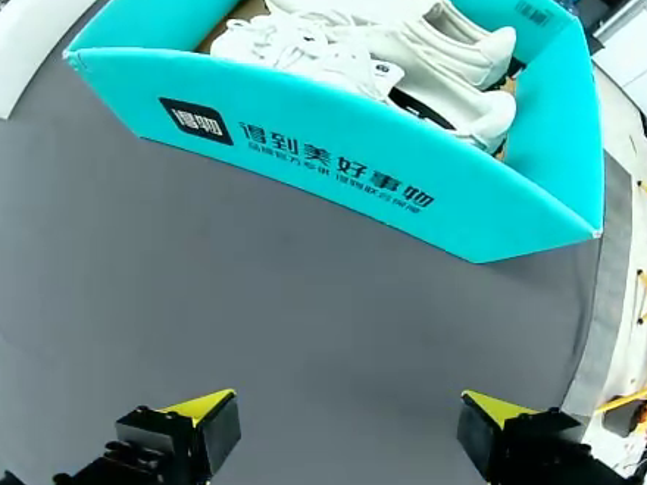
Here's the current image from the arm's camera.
Depth estimate for point (421, 184), please.

18.4 centimetres

Depth estimate for the worktop at (224, 277), please.

27.1 centimetres

Depth estimate for the shoebox at (343, 178), please.

22.4 centimetres

Depth estimate for point (127, 322), please.

25.8 centimetres

Depth estimate for point (184, 184), please.

28.6 centimetres

Depth estimate for point (241, 274), please.

27.2 centimetres

Estimate depth: point (274, 484).

23.5 centimetres

Give me the depth of point (321, 241).

28.1 centimetres

